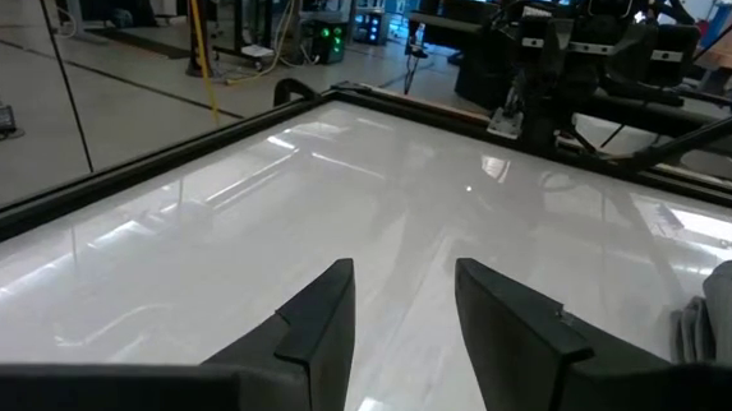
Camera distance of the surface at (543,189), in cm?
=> Around 56.1 cm.
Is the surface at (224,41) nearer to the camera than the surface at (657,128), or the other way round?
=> The surface at (657,128) is the nearer one.
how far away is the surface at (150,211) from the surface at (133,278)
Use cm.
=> I get 9.2 cm.
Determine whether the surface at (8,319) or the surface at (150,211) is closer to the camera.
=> That would be the surface at (8,319).
